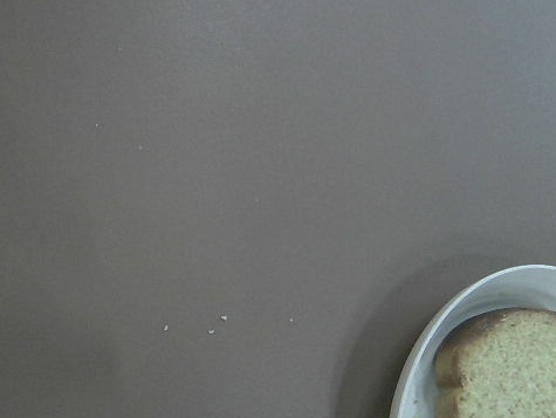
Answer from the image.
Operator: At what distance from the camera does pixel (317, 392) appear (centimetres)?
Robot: 26.9 centimetres
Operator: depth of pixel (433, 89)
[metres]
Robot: 0.333 metres
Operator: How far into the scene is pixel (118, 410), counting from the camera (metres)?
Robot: 0.228 metres
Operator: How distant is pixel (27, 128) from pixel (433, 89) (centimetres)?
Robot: 22.9 centimetres
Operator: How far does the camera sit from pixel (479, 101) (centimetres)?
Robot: 34.6 centimetres
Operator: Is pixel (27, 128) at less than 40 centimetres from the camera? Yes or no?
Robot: yes
